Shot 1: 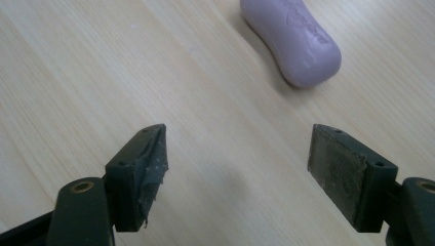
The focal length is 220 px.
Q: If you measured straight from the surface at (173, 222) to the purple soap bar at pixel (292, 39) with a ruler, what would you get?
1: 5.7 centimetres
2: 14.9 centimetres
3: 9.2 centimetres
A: 2
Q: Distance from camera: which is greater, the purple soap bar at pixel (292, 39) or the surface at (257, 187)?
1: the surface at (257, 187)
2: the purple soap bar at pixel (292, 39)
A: 2
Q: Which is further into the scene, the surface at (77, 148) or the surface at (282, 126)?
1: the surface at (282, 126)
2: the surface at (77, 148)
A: 1
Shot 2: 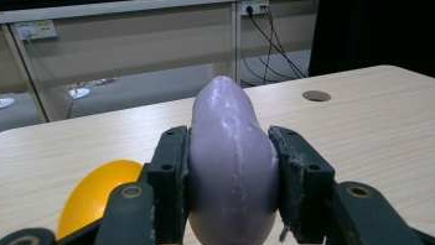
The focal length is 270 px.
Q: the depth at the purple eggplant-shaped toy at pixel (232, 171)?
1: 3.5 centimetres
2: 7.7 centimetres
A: 2
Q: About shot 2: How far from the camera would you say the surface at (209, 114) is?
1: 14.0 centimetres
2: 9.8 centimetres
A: 2
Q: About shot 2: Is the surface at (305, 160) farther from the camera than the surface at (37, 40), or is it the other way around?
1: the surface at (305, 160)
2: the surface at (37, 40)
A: 2
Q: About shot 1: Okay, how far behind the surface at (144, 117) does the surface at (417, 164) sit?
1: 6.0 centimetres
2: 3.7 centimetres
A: 2
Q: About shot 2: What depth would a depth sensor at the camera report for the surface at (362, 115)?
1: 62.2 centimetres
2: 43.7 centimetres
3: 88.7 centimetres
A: 2
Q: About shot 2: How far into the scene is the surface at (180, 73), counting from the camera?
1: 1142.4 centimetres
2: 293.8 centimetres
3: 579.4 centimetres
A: 2
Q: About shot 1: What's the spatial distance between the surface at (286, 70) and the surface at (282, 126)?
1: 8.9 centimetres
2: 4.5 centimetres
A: 2
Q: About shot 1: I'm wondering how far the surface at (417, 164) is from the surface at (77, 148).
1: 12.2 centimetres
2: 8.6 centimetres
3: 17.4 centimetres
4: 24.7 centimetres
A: 4
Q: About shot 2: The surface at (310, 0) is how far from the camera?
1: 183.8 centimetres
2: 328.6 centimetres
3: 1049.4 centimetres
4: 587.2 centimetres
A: 1
